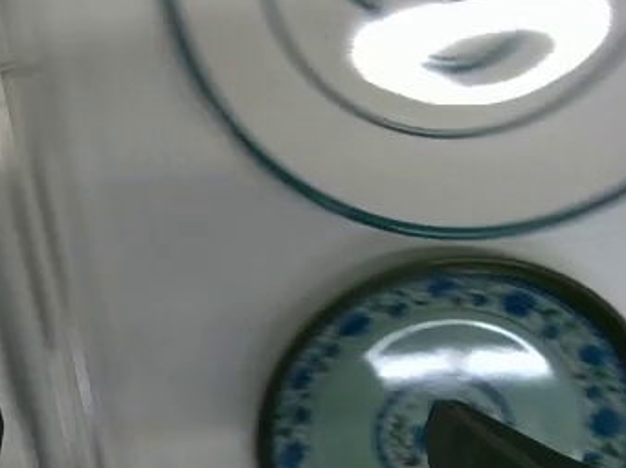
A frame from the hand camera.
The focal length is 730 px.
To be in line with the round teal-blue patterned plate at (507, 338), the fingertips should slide 112 millimetres right.
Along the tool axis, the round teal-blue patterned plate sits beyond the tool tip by 88 millimetres.
